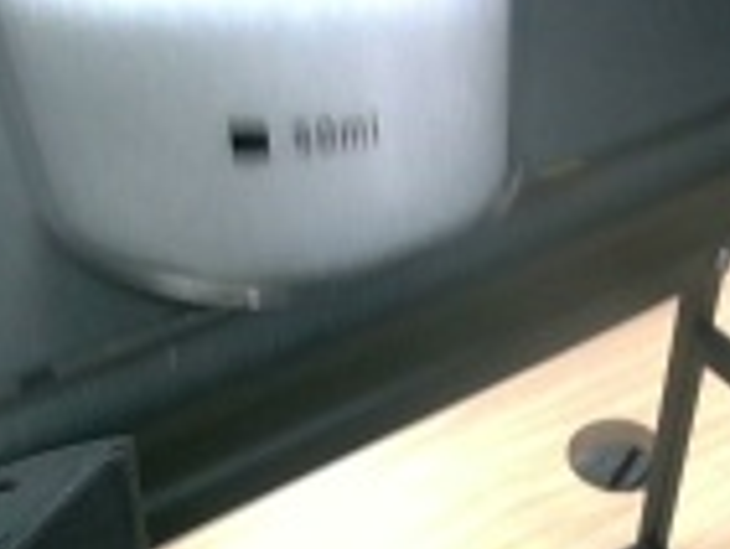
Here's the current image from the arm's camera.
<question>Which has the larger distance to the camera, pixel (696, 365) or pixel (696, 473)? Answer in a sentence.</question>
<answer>The more distant is pixel (696, 473).</answer>
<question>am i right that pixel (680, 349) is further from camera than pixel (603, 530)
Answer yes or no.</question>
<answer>no</answer>
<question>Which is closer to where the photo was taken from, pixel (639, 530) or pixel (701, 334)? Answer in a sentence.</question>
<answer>It looks like pixel (701, 334) is nearer.</answer>
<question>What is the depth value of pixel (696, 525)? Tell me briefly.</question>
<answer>46.0 centimetres.</answer>
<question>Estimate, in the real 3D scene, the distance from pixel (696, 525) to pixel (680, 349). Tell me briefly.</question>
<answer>Approximately 12.3 centimetres.</answer>
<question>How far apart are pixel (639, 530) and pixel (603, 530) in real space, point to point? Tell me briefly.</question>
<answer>About 2.9 centimetres, straight-line.</answer>
